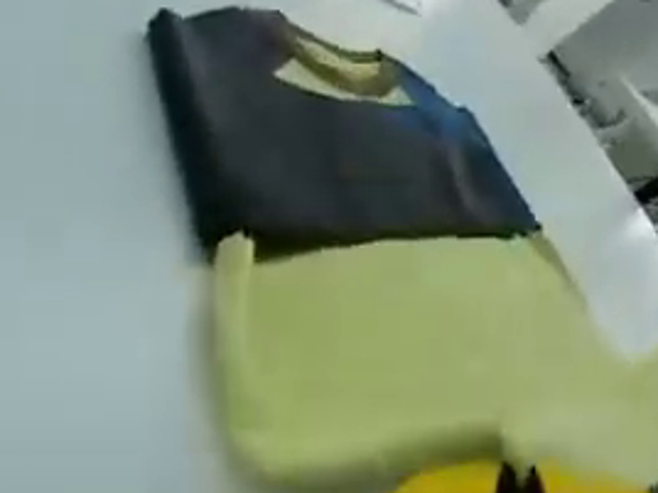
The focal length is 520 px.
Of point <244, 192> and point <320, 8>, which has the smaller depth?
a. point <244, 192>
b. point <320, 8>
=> a
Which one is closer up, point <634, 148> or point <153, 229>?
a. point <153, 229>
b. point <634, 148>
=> a
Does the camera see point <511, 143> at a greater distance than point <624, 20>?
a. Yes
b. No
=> b
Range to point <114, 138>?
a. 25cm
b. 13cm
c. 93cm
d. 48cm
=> a
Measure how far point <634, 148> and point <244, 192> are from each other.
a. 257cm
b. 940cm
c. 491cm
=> a
